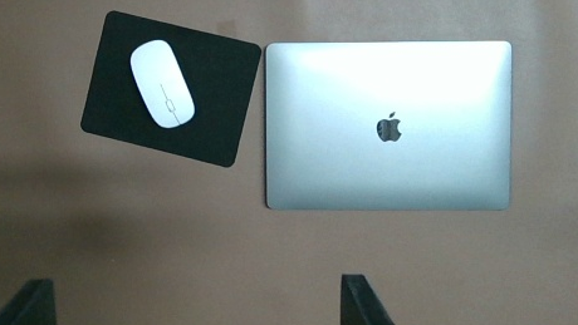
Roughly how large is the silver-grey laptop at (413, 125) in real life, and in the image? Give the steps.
Actual size: about 30.0 cm
Opposite edges: (267, 125), (509, 125)
Size in pixels = 509 - 267 = 242 px
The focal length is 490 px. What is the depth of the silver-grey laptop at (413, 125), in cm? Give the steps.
Distance = focal length * actual size / size in pixels = 490 * 30.0 / 242 = 60.7 cm
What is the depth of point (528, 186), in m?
0.61
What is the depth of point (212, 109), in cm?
62.6
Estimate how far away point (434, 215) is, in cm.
61.4
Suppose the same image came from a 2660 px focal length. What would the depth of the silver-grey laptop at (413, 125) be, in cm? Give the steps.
Distance = focal length * actual size / size in pixels = 2660 * 30.0 / 242 = 329.8 cm
